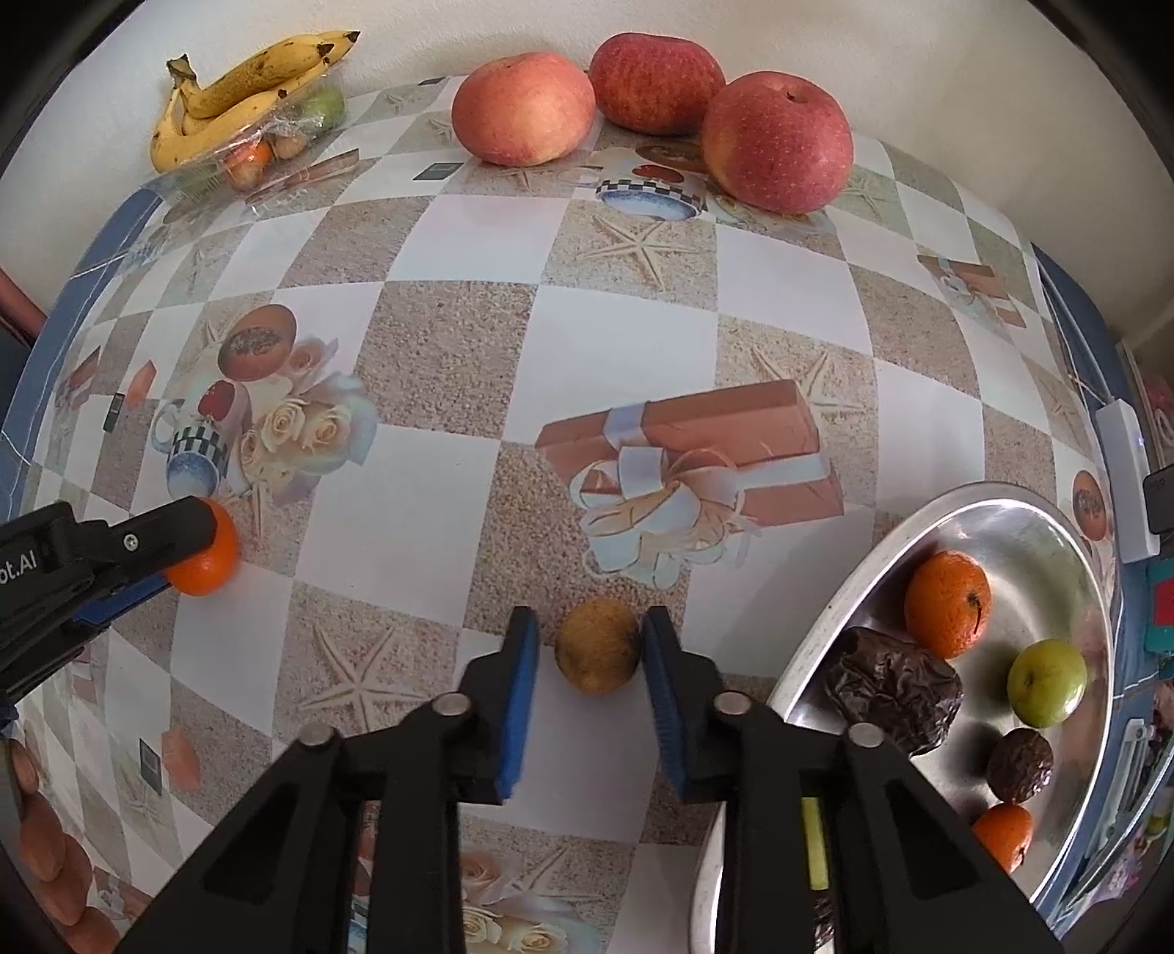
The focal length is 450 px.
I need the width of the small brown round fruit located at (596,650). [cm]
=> 2.2 cm
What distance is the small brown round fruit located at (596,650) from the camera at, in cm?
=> 11.2 cm
